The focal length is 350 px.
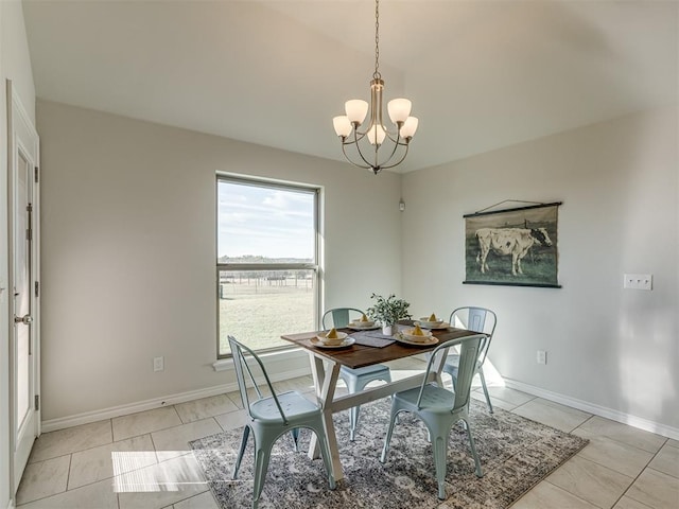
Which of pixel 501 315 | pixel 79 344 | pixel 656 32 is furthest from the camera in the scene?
pixel 501 315

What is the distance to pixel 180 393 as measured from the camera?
3.28 m

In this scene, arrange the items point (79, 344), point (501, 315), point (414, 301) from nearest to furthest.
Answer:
point (79, 344), point (501, 315), point (414, 301)

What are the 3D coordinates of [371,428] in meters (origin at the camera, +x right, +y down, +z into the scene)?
(0.26, 1.38, 2.78)

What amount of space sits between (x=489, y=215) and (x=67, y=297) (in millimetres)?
4022

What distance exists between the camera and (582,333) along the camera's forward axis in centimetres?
315

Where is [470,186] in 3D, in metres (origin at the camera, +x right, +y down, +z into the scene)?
(1.53, -0.80, 4.10)

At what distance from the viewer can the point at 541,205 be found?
3.42 meters

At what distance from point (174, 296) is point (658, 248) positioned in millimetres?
4055

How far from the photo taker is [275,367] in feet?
12.7

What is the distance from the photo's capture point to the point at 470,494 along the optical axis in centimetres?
200

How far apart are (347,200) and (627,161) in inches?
108

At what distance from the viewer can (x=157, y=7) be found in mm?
2352

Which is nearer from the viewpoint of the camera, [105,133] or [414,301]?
[105,133]

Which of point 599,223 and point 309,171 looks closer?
point 599,223

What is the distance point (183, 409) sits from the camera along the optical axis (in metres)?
3.12

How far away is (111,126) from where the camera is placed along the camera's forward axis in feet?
9.76

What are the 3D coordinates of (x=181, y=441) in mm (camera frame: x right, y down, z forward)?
(-1158, 1376, 2584)

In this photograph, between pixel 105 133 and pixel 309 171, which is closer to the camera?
pixel 105 133

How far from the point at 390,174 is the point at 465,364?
332 centimetres

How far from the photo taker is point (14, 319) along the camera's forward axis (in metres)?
1.89

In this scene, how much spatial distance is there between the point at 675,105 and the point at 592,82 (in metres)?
0.60

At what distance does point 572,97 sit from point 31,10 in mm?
3964
